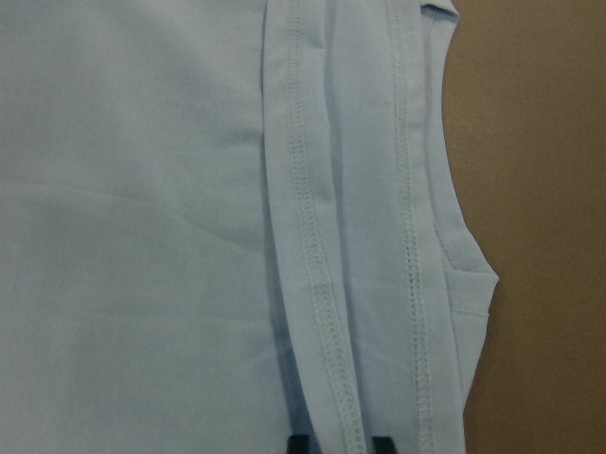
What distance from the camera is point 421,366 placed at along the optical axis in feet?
0.59

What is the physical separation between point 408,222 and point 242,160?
8.5cm

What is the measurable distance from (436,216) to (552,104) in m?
0.10

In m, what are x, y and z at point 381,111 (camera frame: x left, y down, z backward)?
(-0.041, -0.060, -0.231)

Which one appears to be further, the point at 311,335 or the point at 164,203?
the point at 164,203

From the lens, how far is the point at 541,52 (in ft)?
0.85

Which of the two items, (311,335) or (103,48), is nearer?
(311,335)

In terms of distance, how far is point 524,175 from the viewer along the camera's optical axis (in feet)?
0.74

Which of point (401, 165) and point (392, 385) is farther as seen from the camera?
point (401, 165)

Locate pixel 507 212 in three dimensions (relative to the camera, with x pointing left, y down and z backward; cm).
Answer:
(-10.0, -0.7, -21.5)

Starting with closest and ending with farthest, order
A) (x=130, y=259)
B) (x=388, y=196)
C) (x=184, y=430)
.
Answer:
1. (x=184, y=430)
2. (x=130, y=259)
3. (x=388, y=196)

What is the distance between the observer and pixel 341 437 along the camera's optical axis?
0.16m

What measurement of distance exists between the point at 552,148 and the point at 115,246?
0.735 feet

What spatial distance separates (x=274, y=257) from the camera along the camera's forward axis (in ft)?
0.64

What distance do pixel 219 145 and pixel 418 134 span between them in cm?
10.2

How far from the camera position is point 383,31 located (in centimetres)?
25.3

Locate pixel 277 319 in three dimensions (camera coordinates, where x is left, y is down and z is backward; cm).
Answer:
(1.1, 4.0, -18.5)

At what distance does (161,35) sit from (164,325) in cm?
15.7

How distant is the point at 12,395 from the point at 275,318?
10.3 cm

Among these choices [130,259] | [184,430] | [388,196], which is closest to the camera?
[184,430]

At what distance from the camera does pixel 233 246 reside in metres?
0.20

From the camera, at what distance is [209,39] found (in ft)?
0.79

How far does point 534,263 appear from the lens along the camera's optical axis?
0.21 metres
